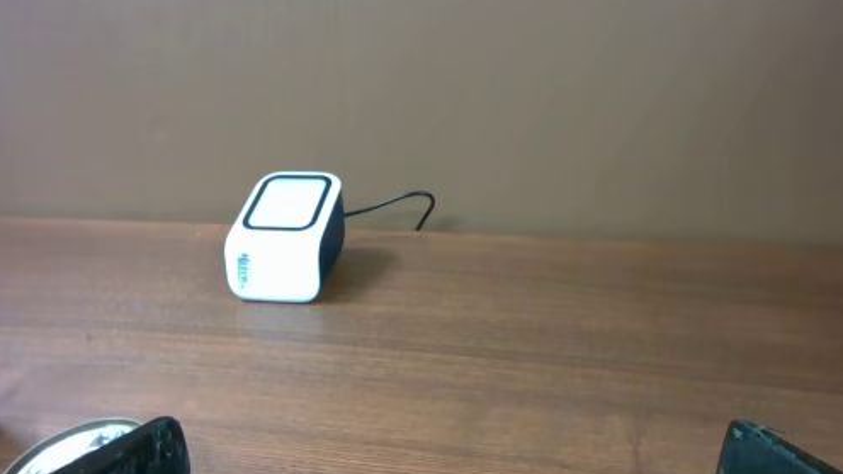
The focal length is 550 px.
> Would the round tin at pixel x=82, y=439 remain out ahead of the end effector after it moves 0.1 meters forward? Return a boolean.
true
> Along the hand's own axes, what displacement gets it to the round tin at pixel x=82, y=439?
left 0.212 meters; down 0.159 meters; forward 0.162 meters
